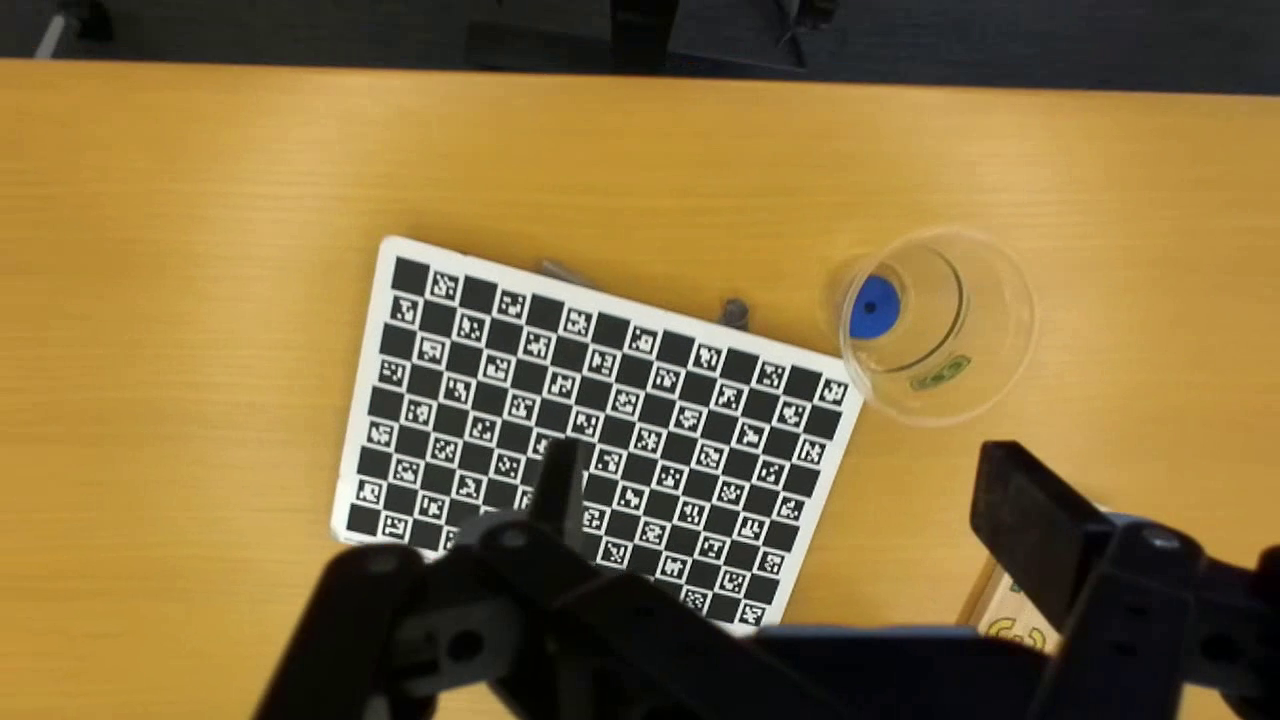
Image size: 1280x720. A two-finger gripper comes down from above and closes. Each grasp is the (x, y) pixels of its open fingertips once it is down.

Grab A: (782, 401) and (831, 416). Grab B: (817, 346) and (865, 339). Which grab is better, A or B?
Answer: B

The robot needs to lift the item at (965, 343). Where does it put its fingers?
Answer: [[878, 424], [915, 352]]

